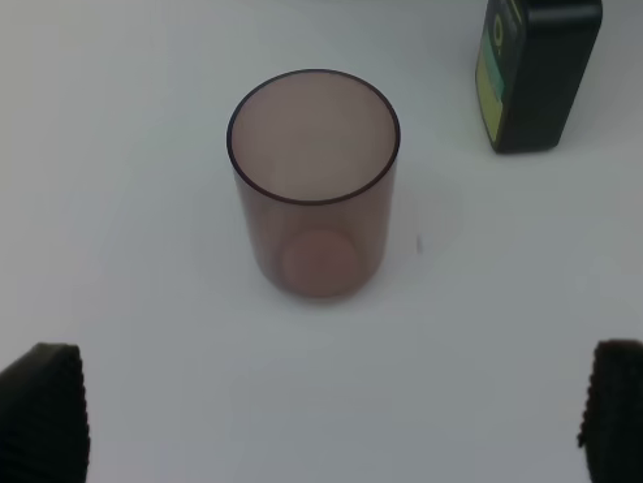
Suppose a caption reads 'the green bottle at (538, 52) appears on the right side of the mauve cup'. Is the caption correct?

yes

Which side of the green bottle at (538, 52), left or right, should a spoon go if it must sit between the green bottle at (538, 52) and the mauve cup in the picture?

left

